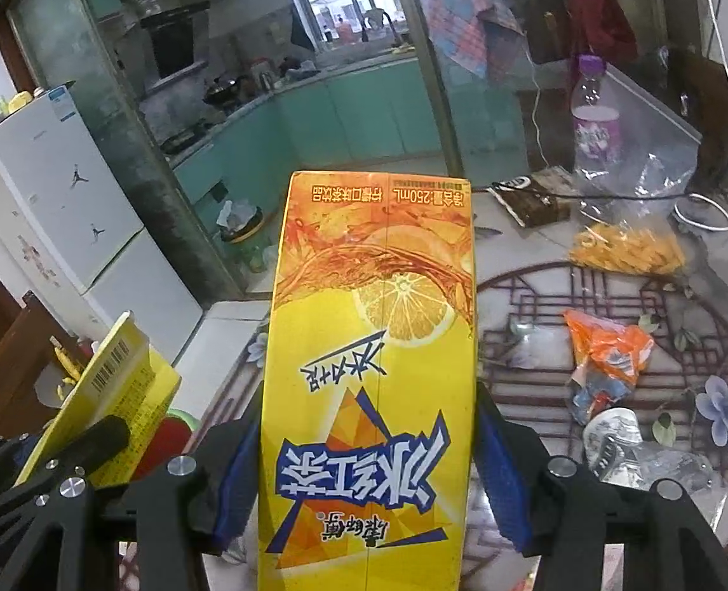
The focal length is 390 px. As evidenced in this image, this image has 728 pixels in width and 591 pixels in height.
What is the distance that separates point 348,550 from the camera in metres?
0.086

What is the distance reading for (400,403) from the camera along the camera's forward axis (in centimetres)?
9.7

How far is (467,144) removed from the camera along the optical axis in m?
1.112

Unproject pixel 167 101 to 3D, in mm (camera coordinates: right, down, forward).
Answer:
(-1405, -1379, 2278)

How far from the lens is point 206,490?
0.235ft

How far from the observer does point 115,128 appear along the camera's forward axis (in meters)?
1.414

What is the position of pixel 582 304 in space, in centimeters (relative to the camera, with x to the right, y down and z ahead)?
(25.7, 1.1, 41.0)

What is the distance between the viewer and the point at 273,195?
2.589 metres

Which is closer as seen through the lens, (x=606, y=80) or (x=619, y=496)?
(x=619, y=496)

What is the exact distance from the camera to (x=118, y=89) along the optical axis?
1256 millimetres

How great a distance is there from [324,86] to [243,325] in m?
1.717

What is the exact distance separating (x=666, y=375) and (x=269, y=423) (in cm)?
39.5

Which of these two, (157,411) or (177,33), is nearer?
(157,411)

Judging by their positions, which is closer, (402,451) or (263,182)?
(402,451)

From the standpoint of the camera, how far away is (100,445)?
0.139 m

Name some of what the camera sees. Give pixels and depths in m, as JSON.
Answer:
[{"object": "crumpled silver wrapper", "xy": [614, 435], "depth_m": 0.246}, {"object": "yellow iced tea carton", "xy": [370, 393], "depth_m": 0.097}, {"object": "plastic bottle", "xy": [595, 127], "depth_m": 0.375}, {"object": "orange wrapper", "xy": [608, 355], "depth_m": 0.290}]

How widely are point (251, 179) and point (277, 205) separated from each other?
0.338m

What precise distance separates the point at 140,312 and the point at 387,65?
2044 millimetres
